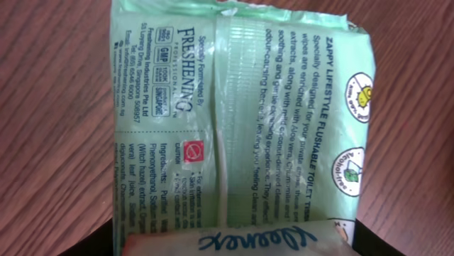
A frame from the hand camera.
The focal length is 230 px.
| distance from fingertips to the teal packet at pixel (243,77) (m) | 0.061 |
